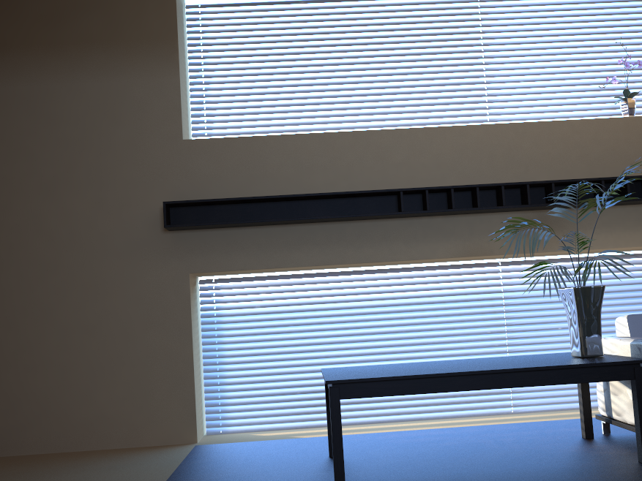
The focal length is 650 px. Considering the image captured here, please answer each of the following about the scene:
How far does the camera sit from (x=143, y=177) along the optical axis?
216 inches

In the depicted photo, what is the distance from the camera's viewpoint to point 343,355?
18.7 ft

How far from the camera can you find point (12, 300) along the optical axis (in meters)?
5.34

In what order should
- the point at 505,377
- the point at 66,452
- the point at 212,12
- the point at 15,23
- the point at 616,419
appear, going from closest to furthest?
1. the point at 505,377
2. the point at 616,419
3. the point at 66,452
4. the point at 15,23
5. the point at 212,12

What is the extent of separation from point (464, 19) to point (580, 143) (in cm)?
159

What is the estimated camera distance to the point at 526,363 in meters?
3.96

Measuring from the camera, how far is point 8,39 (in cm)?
560

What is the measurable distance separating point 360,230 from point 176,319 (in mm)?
1708

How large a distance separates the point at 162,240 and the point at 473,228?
8.60ft

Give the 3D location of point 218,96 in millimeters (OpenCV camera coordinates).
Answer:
(-928, -1308, 5956)

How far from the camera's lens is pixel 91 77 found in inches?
220

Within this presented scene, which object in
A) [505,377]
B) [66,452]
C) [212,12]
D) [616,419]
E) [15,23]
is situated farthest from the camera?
[212,12]

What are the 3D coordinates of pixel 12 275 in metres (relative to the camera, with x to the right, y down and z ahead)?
(-2.54, 0.29, 5.37)

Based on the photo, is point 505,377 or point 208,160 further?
point 208,160

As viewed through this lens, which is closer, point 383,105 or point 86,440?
point 86,440

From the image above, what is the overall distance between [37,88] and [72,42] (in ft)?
1.62

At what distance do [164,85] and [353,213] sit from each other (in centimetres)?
194

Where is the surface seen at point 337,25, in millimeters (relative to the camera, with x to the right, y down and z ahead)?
(149, -1973, 6068)

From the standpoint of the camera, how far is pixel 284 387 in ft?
18.6

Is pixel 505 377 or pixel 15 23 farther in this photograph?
pixel 15 23

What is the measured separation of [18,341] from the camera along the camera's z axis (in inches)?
209

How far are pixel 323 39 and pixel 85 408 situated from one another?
385cm

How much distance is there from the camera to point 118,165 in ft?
18.0
